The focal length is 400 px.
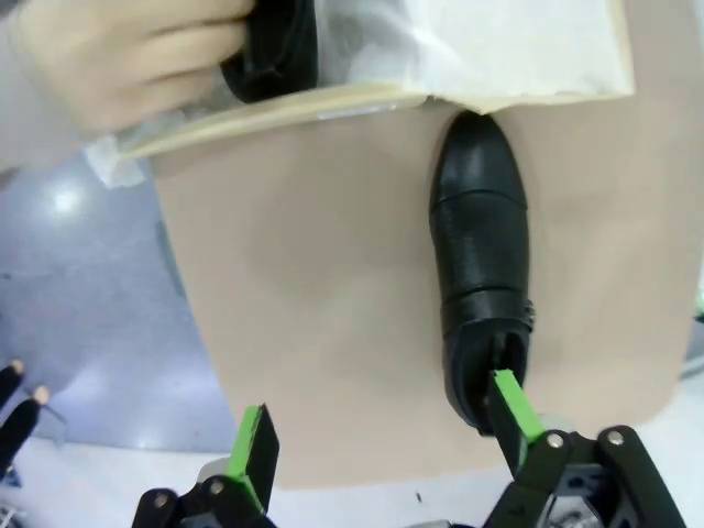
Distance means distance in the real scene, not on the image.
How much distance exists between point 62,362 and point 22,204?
73.9cm

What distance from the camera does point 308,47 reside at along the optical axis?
0.710ft

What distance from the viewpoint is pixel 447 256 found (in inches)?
12.29

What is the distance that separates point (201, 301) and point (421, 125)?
268 mm

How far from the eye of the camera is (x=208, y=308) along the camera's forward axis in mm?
383

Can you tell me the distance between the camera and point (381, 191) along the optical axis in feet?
1.104

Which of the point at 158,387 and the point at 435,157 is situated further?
the point at 158,387

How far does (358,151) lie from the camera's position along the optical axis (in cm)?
32.2

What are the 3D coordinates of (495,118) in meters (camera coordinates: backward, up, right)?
(-0.310, 0.144, 0.116)

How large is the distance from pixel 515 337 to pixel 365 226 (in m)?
0.159

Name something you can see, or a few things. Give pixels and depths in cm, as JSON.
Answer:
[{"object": "loose shoe", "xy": [482, 252], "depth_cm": 29.9}]

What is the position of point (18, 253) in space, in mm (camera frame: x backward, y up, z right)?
(-1228, 133, -1443)

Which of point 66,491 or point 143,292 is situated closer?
point 143,292

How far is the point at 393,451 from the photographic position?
0.459m

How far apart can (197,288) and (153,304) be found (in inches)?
43.89

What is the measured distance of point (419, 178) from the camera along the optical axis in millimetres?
332

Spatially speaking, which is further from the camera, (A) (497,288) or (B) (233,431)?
(B) (233,431)

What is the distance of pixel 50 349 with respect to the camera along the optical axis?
1.415 meters
